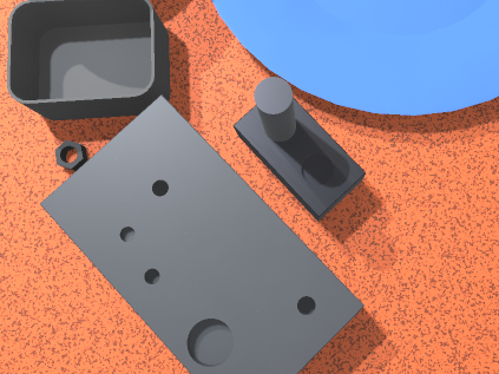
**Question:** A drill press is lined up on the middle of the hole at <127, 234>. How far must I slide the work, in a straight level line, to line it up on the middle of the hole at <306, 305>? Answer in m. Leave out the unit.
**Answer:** 0.106

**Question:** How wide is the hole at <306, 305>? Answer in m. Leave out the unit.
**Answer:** 0.010

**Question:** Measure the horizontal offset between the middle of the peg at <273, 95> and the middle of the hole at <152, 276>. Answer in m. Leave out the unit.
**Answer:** 0.109

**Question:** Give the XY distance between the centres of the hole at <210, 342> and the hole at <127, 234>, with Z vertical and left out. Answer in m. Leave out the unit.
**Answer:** 0.074

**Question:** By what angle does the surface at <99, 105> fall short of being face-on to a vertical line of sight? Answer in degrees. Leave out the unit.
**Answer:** 90

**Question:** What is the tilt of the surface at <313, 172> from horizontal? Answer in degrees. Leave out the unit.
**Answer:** 0

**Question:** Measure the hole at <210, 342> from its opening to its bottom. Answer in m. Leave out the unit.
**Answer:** 0.008

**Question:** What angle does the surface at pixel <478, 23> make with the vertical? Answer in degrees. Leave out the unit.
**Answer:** 73

